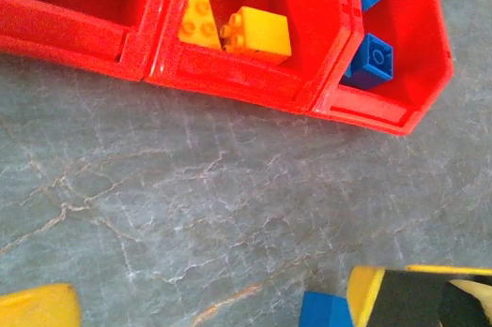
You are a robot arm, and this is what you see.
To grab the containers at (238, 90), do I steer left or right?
Looks like left.
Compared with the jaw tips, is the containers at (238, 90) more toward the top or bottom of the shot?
The containers at (238, 90) is closer to the top edge than the jaw tips.
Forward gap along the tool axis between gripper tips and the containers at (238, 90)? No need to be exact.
I'd say 0.17 m.
